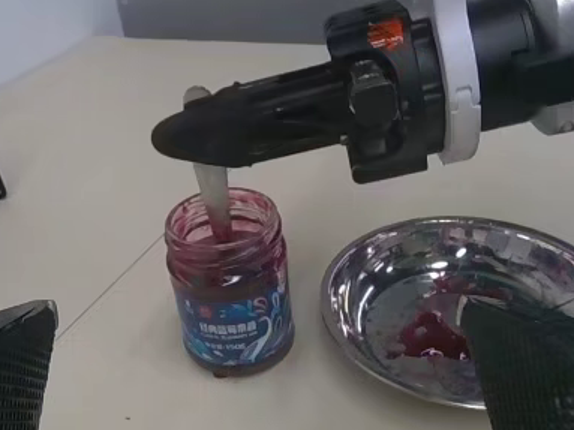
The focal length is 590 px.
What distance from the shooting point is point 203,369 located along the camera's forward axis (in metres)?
0.29

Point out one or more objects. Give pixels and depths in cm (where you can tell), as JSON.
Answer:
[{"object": "little glass jar", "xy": [230, 283]}, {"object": "jam", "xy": [224, 237], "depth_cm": 25.8}, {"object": "spoon", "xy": [212, 197], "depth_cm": 25.1}]

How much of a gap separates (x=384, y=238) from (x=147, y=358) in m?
0.14

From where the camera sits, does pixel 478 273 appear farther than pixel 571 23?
Yes

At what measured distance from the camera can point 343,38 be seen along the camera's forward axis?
21.1 centimetres

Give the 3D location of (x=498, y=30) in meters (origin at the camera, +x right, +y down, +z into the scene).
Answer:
(0.069, -0.061, 0.213)

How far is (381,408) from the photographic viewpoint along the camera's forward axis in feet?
0.87

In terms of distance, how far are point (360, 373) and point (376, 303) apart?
0.04 metres

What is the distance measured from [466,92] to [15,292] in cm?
28.6

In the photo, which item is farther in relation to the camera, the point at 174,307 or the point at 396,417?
the point at 174,307

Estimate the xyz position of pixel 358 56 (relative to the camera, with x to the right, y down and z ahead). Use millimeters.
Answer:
(23, -53, 209)

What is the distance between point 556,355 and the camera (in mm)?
78

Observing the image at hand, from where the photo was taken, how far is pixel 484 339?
0.328 ft

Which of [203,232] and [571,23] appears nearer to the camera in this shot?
[571,23]

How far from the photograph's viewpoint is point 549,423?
79 millimetres

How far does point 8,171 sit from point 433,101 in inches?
16.33

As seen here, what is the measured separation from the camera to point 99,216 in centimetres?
42.7

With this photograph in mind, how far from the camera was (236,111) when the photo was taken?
219mm
